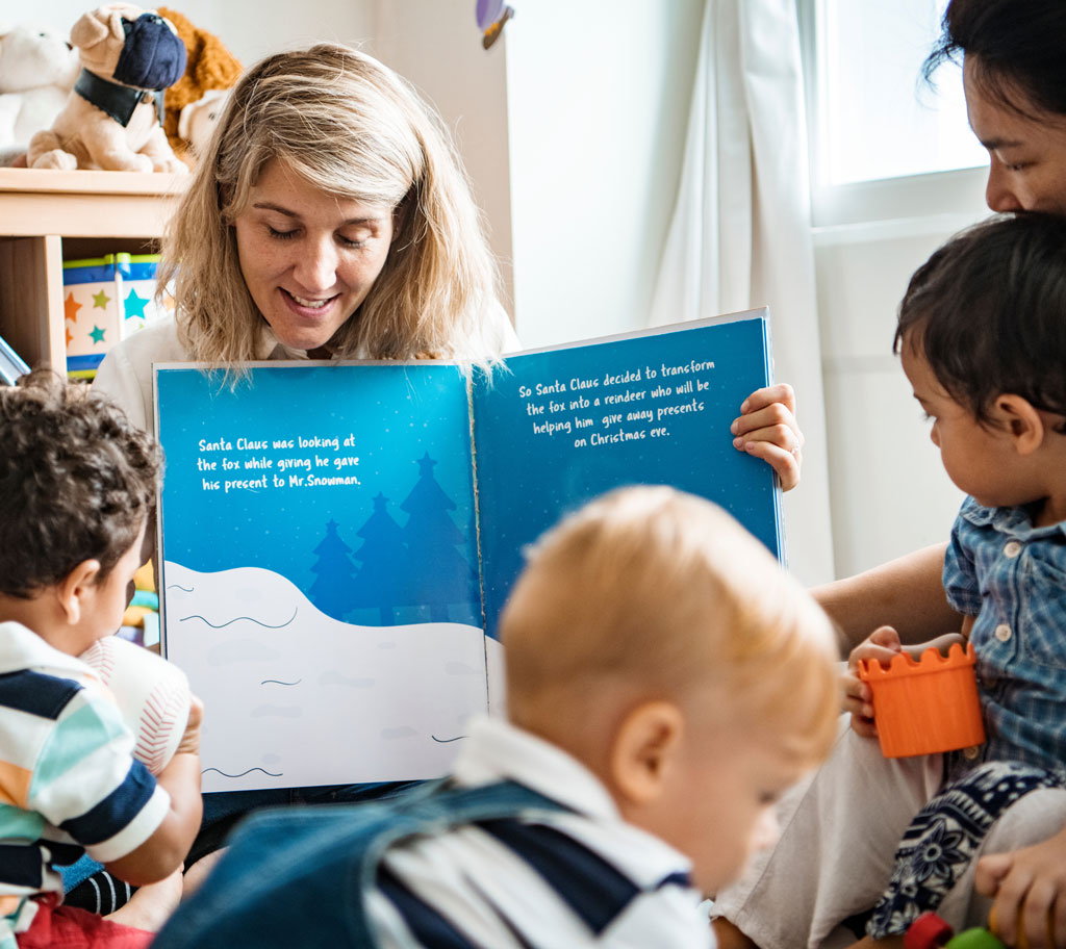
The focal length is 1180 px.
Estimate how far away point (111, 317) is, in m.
1.950
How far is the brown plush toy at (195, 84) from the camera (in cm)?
211.7
